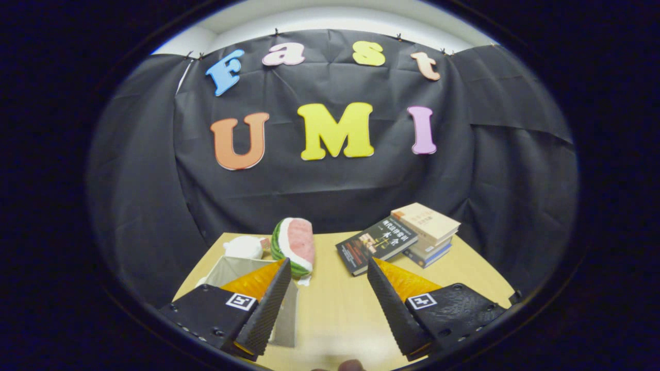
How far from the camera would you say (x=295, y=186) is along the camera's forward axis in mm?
795

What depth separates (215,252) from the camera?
1.865 feet

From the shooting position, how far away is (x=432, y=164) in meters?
0.83

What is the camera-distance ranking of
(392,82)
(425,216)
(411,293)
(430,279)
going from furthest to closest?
1. (392,82)
2. (425,216)
3. (430,279)
4. (411,293)

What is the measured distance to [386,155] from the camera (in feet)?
2.61

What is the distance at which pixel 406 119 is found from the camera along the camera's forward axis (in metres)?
0.75

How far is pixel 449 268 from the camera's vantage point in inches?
16.40

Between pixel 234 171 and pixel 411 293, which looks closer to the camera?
pixel 411 293

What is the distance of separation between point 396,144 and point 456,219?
72.9 centimetres

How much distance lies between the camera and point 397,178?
82.8cm

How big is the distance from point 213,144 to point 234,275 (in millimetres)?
759

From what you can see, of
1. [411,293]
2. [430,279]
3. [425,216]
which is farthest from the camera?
[425,216]

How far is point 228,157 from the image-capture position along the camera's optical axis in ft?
2.37

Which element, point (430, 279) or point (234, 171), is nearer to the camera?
point (430, 279)

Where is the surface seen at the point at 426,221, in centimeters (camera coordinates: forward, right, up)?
(55.0, 34.8, -14.7)

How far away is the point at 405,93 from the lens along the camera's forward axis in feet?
2.31

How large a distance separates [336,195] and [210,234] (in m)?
0.84

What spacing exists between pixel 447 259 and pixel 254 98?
1.23 metres

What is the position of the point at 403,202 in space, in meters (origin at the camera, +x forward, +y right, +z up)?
(0.874, 0.384, -0.094)

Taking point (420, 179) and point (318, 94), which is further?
point (420, 179)

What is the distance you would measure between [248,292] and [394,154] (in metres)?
0.85

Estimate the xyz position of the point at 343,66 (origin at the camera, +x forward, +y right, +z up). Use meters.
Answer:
(0.637, 0.047, 0.735)

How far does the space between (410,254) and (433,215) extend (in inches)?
8.07
